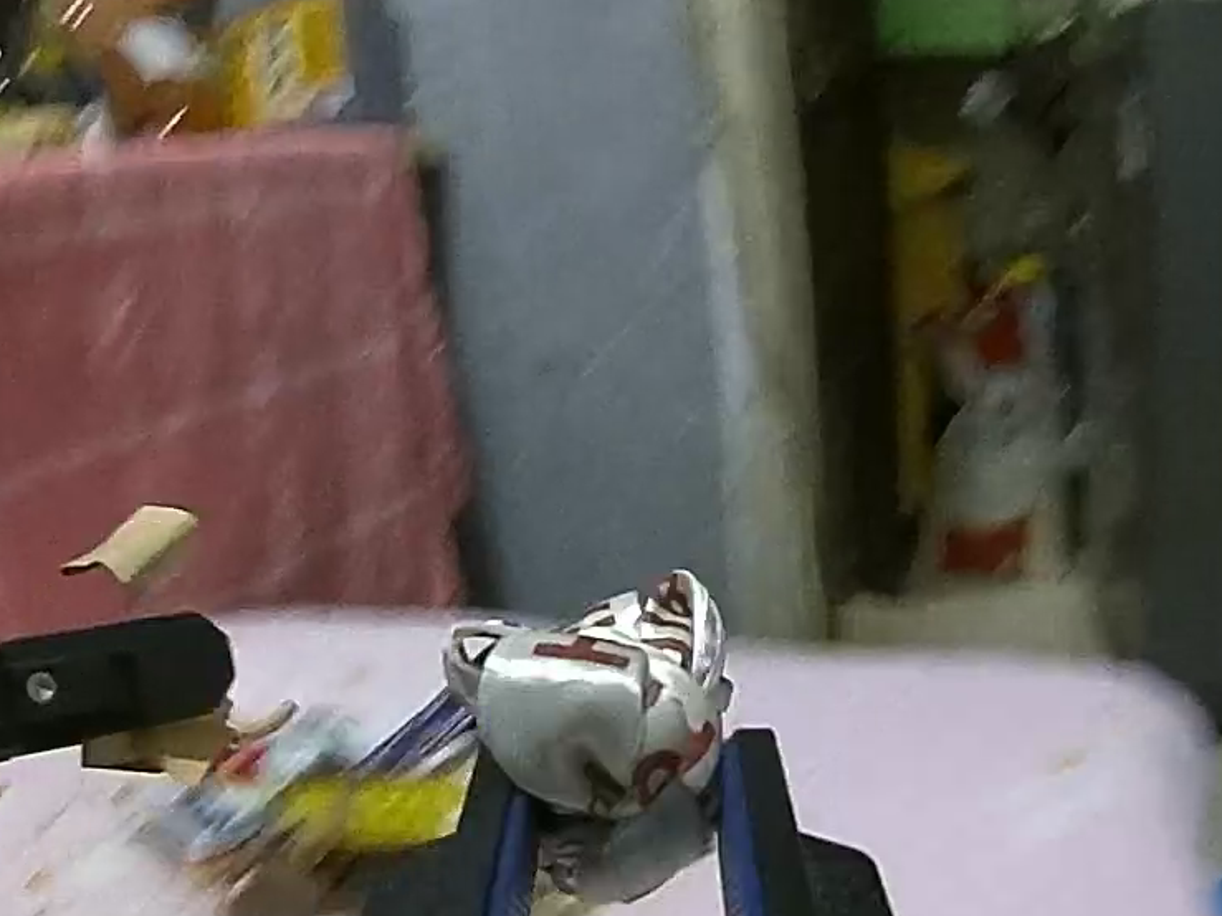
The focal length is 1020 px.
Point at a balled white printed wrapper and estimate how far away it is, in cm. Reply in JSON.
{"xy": [604, 713], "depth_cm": 10.5}
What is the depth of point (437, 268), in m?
0.789
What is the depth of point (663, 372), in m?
0.761
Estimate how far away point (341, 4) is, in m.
0.661
